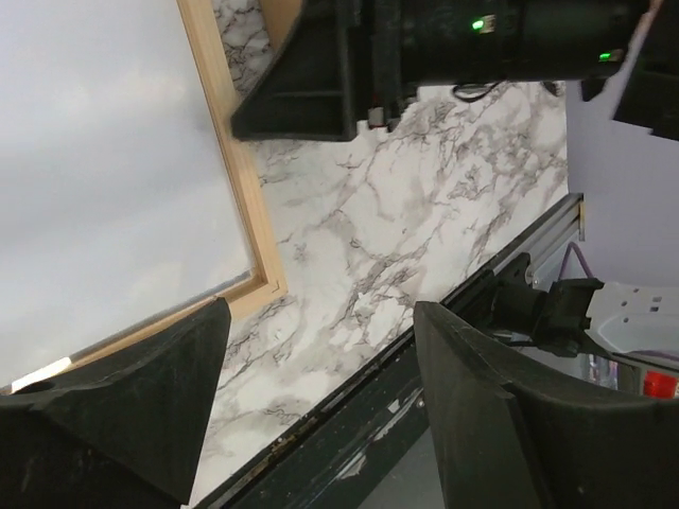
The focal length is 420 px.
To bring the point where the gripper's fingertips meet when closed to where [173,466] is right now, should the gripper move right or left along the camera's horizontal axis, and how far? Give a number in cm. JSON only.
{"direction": "left", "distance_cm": 3.4}

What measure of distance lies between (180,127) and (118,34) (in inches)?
2.29

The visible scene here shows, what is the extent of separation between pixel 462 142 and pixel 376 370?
270mm

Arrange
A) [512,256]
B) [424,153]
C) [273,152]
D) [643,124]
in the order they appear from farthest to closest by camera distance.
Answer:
[512,256] > [424,153] > [273,152] > [643,124]

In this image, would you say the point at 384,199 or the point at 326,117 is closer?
the point at 326,117

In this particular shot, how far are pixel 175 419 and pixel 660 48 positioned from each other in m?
0.217

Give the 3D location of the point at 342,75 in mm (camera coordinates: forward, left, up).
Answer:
(201, 0, 89)

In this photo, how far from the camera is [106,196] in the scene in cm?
24.0

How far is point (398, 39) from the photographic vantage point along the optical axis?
0.640ft

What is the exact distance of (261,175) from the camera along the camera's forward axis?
1.004 ft

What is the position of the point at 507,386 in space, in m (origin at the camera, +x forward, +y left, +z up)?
(0.074, -0.030, -0.023)

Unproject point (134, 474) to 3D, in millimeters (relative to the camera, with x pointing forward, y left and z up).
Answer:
(80, 40, -42)

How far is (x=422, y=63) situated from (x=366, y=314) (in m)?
0.250

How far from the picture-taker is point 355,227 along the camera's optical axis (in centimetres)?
37.8

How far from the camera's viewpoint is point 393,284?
1.397 feet

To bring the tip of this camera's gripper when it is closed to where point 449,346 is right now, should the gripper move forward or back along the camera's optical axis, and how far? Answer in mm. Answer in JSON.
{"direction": "back", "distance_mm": 43}

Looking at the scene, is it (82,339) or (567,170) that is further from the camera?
(567,170)

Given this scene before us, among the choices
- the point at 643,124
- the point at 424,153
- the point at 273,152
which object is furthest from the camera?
the point at 424,153

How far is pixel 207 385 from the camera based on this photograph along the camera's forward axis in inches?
4.90

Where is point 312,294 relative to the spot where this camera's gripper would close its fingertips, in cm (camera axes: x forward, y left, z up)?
(20.7, 1.9, -1.1)

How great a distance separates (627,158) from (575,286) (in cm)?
30.6

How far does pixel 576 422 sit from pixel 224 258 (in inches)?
10.65

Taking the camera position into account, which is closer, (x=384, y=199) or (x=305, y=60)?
(x=305, y=60)

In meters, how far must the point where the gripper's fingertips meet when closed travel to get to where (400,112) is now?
0.126

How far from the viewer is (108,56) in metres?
0.230

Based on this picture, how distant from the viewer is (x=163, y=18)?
245 millimetres

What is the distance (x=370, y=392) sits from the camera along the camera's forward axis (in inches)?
17.02
